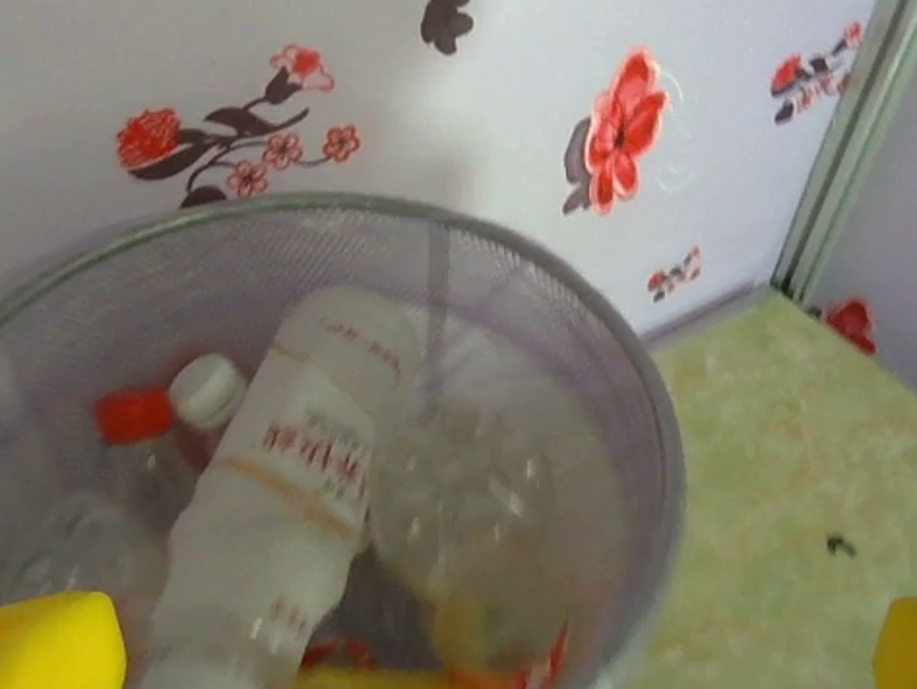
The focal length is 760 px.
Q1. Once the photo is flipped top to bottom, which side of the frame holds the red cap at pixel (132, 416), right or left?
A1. left

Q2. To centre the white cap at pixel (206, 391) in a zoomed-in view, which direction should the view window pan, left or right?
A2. left

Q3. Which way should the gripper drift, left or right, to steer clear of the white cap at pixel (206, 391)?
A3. right

